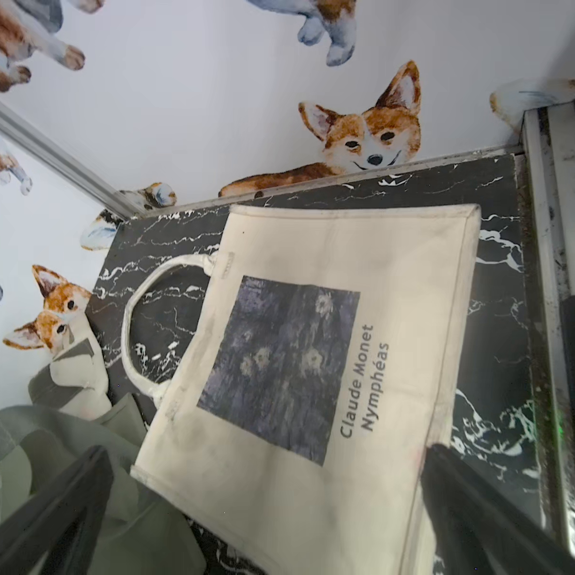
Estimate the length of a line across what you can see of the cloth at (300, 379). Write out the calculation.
True size ≈ 31.4 cm
Edges: (180, 363), (453, 401)
Size in the image = sqrt((453 - 180)^2 + (401 - 363)^2) = 276 px
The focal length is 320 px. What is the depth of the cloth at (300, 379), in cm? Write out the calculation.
Distance from the camera = focal length * true size / size in the image = 320 * 31.4 / 276 = 36.4 cm
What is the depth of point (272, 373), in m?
0.37
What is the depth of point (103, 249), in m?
0.71
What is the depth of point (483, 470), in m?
0.26
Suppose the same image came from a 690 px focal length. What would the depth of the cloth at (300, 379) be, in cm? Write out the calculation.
Distance from the camera = focal length * true size / size in the image = 690 * 31.4 / 276 = 78.5 cm
